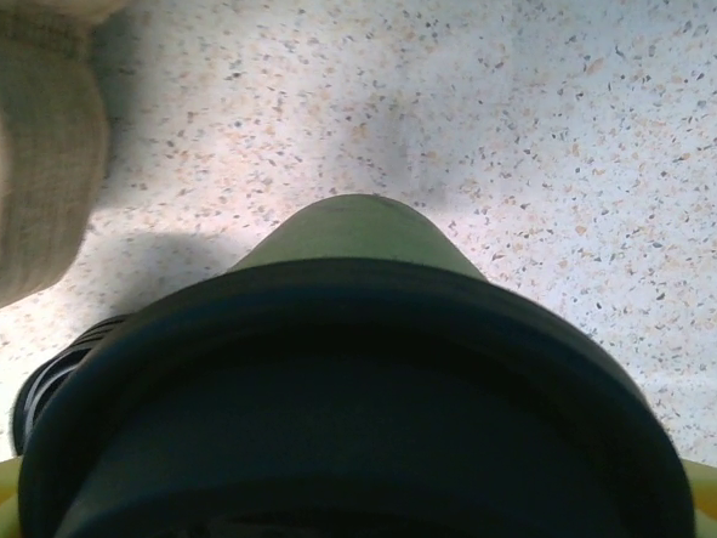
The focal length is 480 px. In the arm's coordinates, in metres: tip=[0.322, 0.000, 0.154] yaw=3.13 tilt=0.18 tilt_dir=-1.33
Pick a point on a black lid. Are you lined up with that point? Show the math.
Black lid: at (346, 409)
Spot straight below the gripper: (354, 271)
Gap right in the picture ≈ 0.003 m
Gap up in the picture ≈ 0.035 m (measured parallel to the ground, though from here the point appears below the landing spot)
Picture right, in the arm's axes = (cos(yaw), sin(yaw)) = (cos(3.13), sin(3.13)) = (-1.000, 0.012)
Picture up, in the arm's axes = (-sin(yaw), cos(yaw)) = (-0.012, -1.000)
Move = gap right * picture right + gap up * picture up = 0.003 * (-1.000, 0.012) + 0.035 * (-0.012, -1.000) = (-0.003, -0.035) m
New position = tip + move = (0.322, 0.000) + (-0.003, -0.035) = (0.319, -0.035) m
Distance to move = sqrt((-0.003)^2 + (-0.035)^2) = 0.035 m
Lined up (within 0.02 m)? 0.035 >= 0.02, so no
